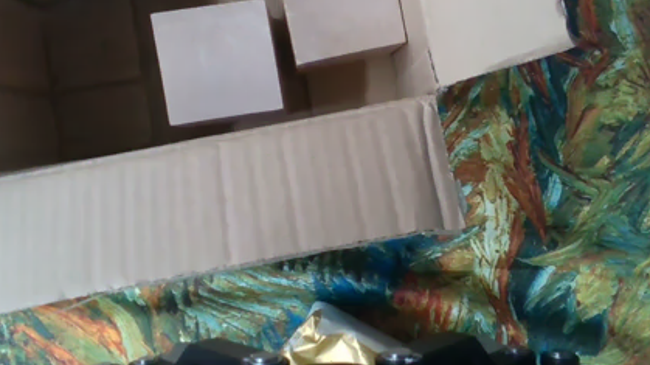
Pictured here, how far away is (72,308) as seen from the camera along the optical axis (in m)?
0.427

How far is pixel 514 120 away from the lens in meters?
0.420

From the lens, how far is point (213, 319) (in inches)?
16.79

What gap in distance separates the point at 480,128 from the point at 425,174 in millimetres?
163

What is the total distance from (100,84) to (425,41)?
0.215m

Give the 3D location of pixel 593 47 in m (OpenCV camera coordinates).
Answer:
(0.162, -0.082, 0.417)

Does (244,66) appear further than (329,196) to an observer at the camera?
Yes

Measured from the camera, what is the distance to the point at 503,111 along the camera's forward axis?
42.1 cm

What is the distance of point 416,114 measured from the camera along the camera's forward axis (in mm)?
281

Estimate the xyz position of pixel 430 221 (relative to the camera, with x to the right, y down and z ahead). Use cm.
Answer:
(3.9, 1.4, 26.2)

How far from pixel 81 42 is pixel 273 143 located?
7.63 inches

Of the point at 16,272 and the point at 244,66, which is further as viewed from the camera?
the point at 244,66

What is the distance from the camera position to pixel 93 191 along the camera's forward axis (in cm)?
27.9

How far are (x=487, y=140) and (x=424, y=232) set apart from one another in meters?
0.176

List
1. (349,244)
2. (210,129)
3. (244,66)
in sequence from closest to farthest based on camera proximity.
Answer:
(349,244)
(244,66)
(210,129)

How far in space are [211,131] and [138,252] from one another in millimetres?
136

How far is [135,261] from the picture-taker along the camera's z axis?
10.42 inches

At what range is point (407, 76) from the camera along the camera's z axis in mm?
360

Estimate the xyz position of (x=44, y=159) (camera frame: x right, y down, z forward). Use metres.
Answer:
(-0.155, -0.013, 0.394)

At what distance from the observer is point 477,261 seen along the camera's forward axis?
0.420 m

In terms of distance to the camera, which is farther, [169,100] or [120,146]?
[120,146]

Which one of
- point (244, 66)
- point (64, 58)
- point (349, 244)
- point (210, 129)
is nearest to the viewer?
point (349, 244)

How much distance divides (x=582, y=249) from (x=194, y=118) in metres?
0.241
